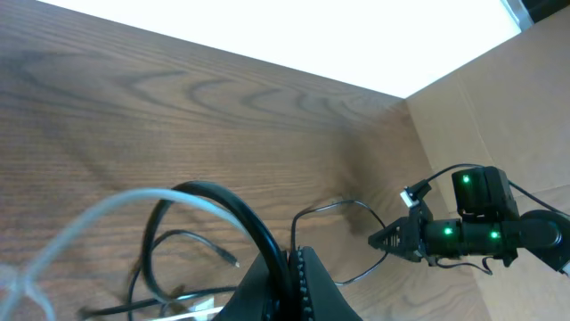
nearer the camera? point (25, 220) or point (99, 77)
point (25, 220)

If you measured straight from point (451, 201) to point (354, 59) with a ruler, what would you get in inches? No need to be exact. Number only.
22

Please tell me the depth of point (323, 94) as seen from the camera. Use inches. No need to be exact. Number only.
27

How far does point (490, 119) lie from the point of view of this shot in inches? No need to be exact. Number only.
32

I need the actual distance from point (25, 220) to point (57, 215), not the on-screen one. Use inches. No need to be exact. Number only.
1

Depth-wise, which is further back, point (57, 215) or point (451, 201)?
point (451, 201)

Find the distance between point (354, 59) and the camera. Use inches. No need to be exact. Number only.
27

